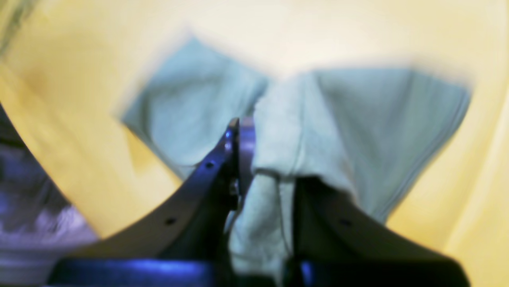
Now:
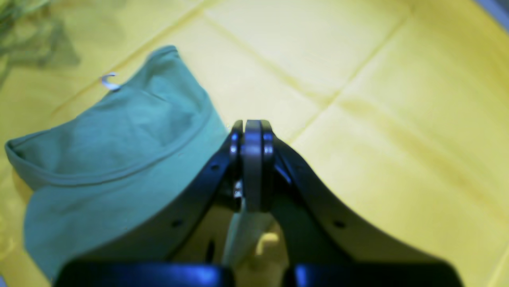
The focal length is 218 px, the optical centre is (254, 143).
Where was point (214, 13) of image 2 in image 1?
out of view
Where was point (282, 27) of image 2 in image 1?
out of view
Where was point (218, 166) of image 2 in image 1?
on the gripper
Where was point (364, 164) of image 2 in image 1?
[354, 53]
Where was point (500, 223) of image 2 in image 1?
[488, 70]
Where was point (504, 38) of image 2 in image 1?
out of view
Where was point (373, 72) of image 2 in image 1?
out of view
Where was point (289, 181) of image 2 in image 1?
on the gripper
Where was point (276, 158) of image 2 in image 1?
on the gripper
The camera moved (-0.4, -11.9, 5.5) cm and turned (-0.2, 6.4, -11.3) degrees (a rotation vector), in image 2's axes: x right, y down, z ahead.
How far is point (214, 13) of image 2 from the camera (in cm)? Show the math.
In image 1: out of view, so can't triangulate
Depth by eye ~ 30.5 cm
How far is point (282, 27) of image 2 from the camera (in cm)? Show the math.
In image 1: out of view, so can't triangulate
Depth by eye ~ 30.1 cm
